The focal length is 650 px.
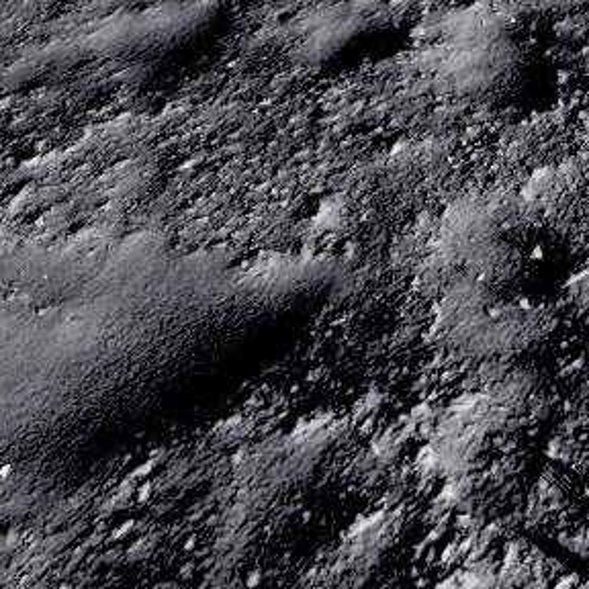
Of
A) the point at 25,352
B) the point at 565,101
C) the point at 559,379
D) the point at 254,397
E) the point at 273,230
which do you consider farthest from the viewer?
the point at 565,101

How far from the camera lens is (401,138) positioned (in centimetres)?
337

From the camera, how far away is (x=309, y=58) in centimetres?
403

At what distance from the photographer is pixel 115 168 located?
361 cm

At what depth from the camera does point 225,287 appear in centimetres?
290

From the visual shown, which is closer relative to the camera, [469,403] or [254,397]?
[469,403]

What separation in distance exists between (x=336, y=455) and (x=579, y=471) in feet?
2.70

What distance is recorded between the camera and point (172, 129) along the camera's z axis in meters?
3.77

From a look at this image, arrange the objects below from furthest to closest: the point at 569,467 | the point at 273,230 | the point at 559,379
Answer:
the point at 273,230
the point at 559,379
the point at 569,467

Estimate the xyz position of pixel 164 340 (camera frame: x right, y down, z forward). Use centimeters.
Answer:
(-51, 19, 276)

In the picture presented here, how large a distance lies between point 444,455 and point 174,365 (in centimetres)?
112

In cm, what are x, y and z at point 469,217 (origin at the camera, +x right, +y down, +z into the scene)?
(80, -35, 290)

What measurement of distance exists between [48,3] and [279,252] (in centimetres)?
335

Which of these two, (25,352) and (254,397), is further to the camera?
(25,352)

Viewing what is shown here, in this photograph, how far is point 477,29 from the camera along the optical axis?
3.94 meters

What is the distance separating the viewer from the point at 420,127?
134 inches

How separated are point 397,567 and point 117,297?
1683mm

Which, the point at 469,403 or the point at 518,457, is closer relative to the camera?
the point at 518,457

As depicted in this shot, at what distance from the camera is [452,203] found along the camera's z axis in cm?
298

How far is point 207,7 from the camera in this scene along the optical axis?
469 cm

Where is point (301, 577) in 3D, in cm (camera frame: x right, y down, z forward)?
(3, 89, 203)

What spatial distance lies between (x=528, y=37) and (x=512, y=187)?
1366 millimetres

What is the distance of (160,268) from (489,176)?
5.22ft
